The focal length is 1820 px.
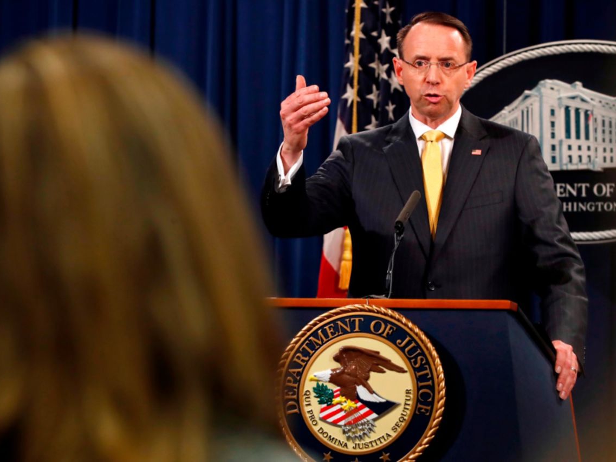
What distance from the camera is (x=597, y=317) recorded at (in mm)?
9242

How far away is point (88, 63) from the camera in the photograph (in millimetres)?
1288

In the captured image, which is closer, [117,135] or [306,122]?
[117,135]

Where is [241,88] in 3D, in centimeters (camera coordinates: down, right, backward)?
(-83, -39, -1054)

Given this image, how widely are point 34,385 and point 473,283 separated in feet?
14.2

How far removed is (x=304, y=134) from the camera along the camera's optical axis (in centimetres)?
502

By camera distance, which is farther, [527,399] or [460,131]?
[460,131]

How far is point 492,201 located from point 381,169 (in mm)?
427

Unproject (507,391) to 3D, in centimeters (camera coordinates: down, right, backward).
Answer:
(35, 44, -398)

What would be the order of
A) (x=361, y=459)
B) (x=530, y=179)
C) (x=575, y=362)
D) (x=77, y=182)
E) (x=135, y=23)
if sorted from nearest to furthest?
(x=77, y=182)
(x=361, y=459)
(x=575, y=362)
(x=530, y=179)
(x=135, y=23)

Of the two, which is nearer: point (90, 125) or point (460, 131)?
point (90, 125)

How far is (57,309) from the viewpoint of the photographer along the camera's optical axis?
3.89 ft

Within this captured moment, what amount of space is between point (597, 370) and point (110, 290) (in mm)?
8175

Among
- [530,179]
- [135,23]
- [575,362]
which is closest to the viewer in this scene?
[575,362]

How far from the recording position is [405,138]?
236 inches

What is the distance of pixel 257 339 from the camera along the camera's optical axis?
129 cm

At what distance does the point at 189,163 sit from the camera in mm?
1268

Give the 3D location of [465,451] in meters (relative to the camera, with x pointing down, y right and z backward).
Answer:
(0.48, 0.34, -3.96)

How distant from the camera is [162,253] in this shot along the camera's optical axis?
1229mm

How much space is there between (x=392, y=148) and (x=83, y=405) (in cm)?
476

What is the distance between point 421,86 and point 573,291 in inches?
47.9

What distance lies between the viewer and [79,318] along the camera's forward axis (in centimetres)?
118

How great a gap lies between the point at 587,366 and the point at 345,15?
2462mm
